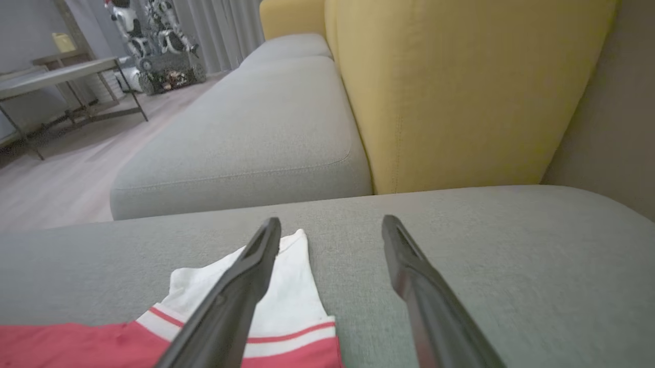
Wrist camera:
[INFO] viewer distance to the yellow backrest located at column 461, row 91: 34.7 centimetres.
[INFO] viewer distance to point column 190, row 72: 281.2 centimetres.
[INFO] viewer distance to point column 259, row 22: 303.1 centimetres.
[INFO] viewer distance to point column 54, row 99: 200.1 centimetres.
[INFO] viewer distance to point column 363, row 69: 51.8 centimetres.
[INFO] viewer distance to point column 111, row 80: 264.9 centimetres.
